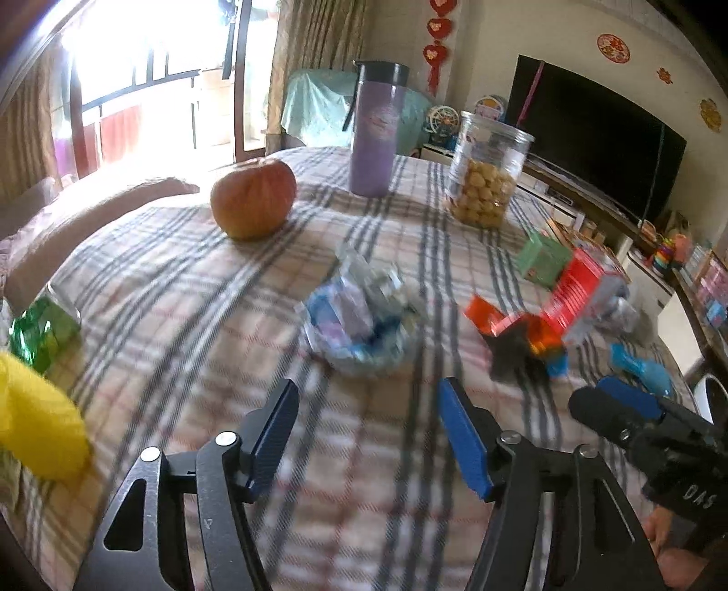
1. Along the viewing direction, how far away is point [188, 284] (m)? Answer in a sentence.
The distance from the camera to point [188, 284] is 0.194 m.
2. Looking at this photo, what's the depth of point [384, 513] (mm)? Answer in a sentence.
Point [384, 513] sits 111 mm from the camera.
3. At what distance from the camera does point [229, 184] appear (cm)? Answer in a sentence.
The camera sees point [229, 184] at a depth of 21.6 cm.
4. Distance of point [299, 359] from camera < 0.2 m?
Yep
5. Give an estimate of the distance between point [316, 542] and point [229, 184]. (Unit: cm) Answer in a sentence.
The segment joining point [316, 542] and point [229, 184] has a length of 27.6 cm.
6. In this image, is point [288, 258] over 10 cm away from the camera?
Yep
